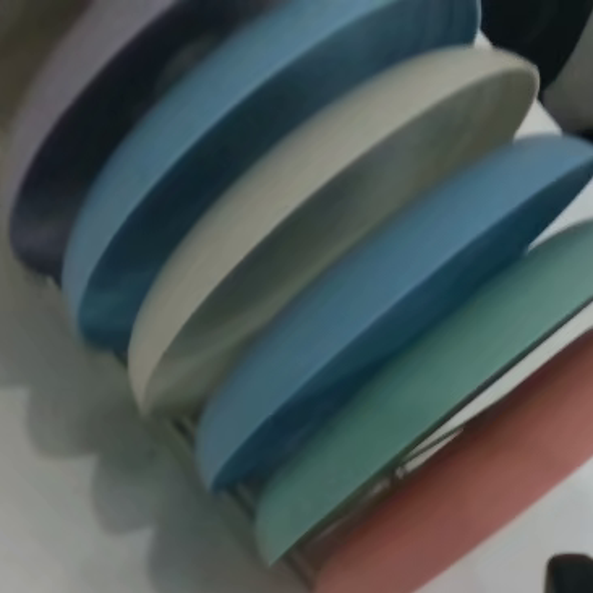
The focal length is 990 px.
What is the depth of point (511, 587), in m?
0.487
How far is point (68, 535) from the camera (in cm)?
36.6
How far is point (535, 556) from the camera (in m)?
0.507
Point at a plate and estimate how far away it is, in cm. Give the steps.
Pixel: (219, 287)
Endpoints: (130, 367), (499, 53)
Apparent size = sqrt((499 - 130)^2 + (367 - 53)^2) = 485 px
True size ≈ 15.4 cm
Distance from the camera = focal length * true size / apparent size = 990 * 15.4 / 485 = 31.4 cm
